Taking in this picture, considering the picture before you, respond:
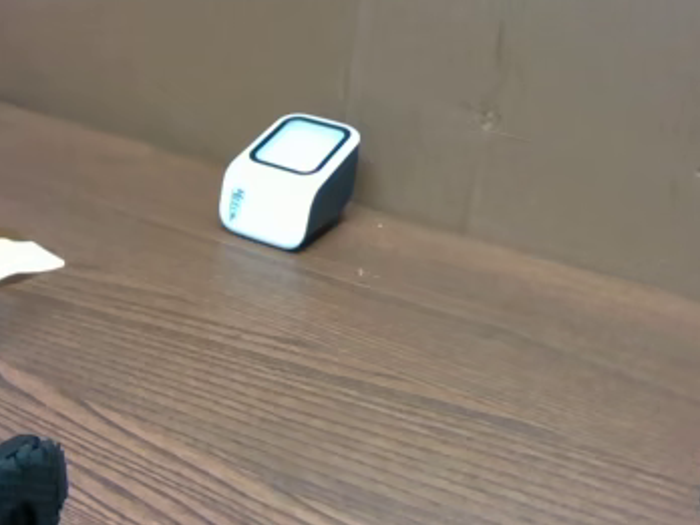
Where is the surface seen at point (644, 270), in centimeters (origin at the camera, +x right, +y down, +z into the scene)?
(27.6, 0.7, 59.2)

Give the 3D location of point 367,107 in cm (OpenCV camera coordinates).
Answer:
(1.9, -15.9, 66.2)

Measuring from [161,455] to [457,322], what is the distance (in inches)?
9.55

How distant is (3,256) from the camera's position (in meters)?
0.504

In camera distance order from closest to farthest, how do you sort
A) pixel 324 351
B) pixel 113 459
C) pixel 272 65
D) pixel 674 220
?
pixel 113 459 → pixel 324 351 → pixel 674 220 → pixel 272 65

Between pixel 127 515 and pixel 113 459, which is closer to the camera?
pixel 127 515

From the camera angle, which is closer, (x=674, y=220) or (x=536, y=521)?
(x=536, y=521)

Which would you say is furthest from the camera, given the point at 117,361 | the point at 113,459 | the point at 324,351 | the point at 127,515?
the point at 324,351

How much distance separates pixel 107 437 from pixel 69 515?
5.2 cm

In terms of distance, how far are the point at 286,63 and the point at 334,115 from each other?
0.077m

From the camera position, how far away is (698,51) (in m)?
0.504

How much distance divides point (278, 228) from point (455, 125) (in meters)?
0.201

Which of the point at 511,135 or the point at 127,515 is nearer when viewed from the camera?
the point at 127,515

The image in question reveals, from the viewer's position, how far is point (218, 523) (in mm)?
320

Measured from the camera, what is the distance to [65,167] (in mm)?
700

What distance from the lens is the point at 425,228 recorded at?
66.2 centimetres

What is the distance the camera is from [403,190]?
0.678 meters

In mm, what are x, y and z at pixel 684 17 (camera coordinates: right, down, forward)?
(272, -199, 500)

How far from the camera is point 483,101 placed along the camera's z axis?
1.978 feet

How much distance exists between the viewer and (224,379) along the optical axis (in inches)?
16.45

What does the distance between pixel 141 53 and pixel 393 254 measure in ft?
1.363

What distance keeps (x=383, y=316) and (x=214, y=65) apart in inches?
15.48

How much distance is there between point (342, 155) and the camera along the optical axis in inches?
23.28
